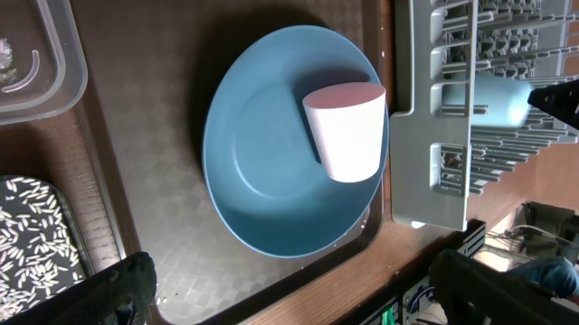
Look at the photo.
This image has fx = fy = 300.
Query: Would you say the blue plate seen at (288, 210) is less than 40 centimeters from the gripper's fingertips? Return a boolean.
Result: true
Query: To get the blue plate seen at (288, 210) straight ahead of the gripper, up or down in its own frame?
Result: down
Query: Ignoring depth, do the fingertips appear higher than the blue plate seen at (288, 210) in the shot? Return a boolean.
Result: false
